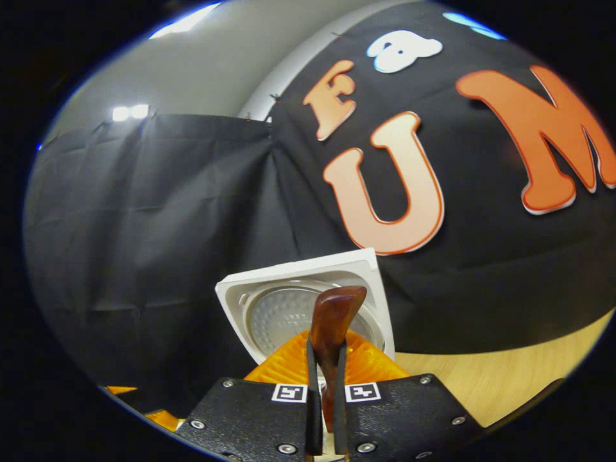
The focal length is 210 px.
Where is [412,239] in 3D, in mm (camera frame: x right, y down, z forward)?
(221, 18, 391)

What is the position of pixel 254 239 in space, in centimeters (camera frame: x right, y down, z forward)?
(-23.5, 3.9, 87.4)

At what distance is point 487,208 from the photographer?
0.25 meters

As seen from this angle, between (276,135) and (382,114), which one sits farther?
(276,135)

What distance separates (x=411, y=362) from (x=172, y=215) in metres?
1.06

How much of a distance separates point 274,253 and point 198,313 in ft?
1.47

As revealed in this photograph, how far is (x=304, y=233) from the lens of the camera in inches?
31.41

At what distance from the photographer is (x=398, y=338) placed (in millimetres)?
414

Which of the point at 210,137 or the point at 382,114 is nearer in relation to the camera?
the point at 382,114

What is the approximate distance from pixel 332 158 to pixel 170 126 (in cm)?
90.6

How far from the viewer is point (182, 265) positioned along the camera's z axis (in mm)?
731

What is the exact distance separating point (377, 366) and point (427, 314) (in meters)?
0.38

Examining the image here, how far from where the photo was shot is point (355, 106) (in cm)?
46.3

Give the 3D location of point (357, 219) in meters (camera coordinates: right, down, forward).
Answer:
(0.129, -0.036, 0.526)

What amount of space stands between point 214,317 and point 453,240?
874 mm

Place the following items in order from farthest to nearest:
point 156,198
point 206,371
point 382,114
point 156,198 → point 206,371 → point 382,114

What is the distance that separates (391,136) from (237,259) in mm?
776

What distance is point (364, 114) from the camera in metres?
0.44

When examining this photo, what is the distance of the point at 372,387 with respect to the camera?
2.25 inches

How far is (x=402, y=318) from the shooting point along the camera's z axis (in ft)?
1.34

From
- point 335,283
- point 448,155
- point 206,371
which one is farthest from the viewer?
point 206,371

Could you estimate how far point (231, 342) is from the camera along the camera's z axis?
0.69 m

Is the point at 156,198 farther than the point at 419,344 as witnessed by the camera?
Yes
